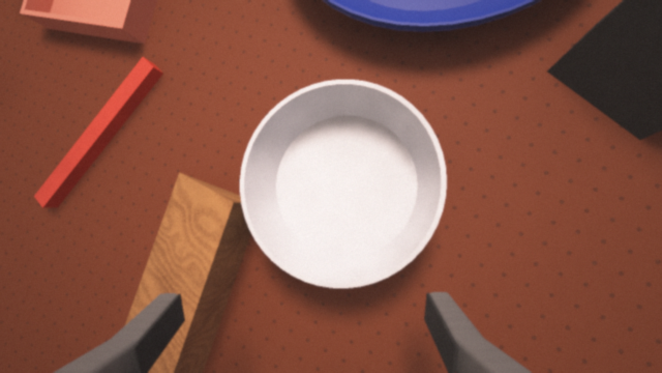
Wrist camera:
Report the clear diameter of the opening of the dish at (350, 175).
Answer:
8.8 centimeters.
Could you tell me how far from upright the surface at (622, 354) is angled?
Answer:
90°.
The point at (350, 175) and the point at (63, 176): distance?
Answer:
18.8 centimeters.
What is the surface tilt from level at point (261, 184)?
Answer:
71°.
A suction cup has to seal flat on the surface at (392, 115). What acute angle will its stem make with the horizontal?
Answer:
19°.
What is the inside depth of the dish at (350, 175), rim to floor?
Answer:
2.2 centimeters.
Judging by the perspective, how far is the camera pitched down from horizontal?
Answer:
77°.
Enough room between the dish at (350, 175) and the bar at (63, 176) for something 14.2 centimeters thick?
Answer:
No.
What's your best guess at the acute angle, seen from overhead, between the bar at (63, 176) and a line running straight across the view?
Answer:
48°.
